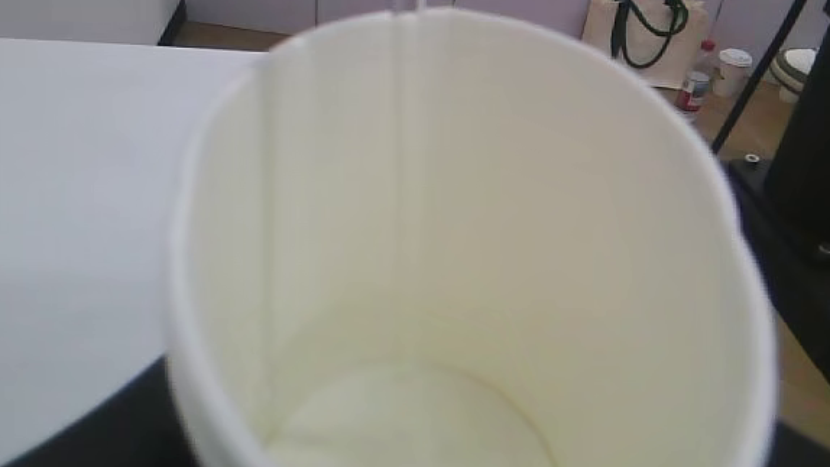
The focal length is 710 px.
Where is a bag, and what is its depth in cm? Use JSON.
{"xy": [649, 35], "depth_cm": 218.4}
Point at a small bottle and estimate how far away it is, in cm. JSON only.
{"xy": [691, 93], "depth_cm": 214.9}
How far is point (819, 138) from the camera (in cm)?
28.8
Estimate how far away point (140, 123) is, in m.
0.405
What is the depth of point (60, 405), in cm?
25.0
